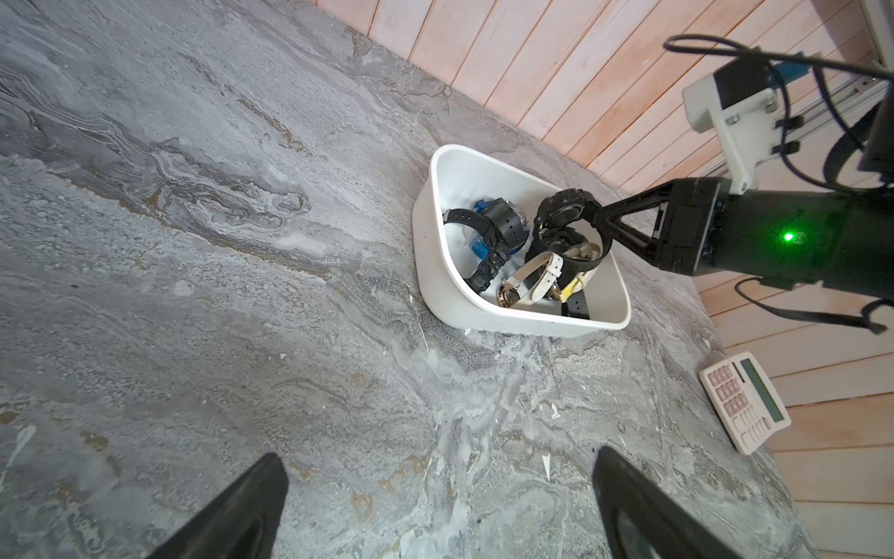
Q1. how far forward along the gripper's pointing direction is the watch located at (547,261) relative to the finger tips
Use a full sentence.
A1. To be level with the watch located at (547,261), the gripper must still advance 21.2 cm.

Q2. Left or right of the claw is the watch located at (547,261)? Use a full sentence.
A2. Relative to my fingers, the watch located at (547,261) is on my right.

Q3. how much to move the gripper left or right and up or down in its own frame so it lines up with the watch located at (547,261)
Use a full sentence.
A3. The in-plane displacement from the gripper axis to the watch located at (547,261) amounts to 10.3 cm right and 2.7 cm down.

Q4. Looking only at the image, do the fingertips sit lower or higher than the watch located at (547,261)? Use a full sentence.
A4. The fingertips are lower in the image.

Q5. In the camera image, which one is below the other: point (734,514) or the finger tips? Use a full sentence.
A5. In the camera image, point (734,514) is below the finger tips.

